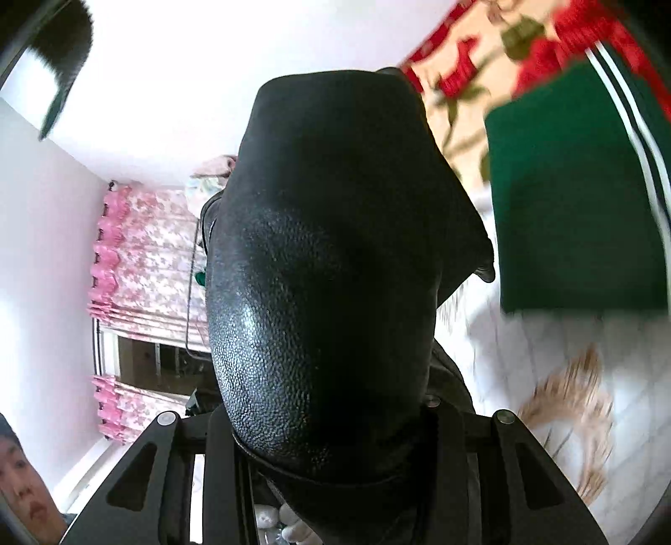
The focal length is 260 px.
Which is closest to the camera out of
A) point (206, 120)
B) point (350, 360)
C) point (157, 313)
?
point (350, 360)

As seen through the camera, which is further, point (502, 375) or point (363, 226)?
point (502, 375)

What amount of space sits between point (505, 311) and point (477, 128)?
0.341 metres

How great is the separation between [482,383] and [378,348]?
0.376 m

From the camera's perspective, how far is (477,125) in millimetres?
374

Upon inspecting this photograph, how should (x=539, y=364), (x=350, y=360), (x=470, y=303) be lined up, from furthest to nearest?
1. (x=470, y=303)
2. (x=539, y=364)
3. (x=350, y=360)

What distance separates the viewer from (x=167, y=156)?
1.335 m

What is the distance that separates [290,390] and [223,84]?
4.068ft

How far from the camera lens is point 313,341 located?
0.066 meters

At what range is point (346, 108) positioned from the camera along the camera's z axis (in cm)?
7.5

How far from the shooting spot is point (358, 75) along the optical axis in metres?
0.077

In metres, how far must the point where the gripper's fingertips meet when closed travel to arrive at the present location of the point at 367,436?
0.065

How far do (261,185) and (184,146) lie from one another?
1.724 m

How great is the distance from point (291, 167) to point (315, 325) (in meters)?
0.048

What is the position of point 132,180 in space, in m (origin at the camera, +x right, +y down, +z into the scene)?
(-1.740, -0.873, 1.582)

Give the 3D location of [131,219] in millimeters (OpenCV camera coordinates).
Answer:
(-1707, -528, 1619)

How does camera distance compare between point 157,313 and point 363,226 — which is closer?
point 363,226

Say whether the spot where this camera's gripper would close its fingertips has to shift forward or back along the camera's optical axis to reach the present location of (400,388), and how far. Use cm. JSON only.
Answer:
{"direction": "back", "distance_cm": 5.7}

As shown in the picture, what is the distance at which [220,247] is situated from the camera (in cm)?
7.8

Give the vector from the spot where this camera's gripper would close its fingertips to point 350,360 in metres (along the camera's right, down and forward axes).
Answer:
(0.002, -0.016, -0.062)

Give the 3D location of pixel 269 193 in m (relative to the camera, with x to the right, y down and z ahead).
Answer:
(-0.020, -0.027, 0.074)

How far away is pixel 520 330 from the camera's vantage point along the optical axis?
11.54 inches

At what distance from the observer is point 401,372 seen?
0.239 ft

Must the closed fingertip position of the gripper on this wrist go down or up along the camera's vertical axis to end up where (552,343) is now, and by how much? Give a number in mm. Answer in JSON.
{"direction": "down", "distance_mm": 38}

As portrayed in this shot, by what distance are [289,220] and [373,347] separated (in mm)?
42

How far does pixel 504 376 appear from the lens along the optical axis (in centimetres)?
30.4

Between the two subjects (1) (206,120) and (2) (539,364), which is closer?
(2) (539,364)
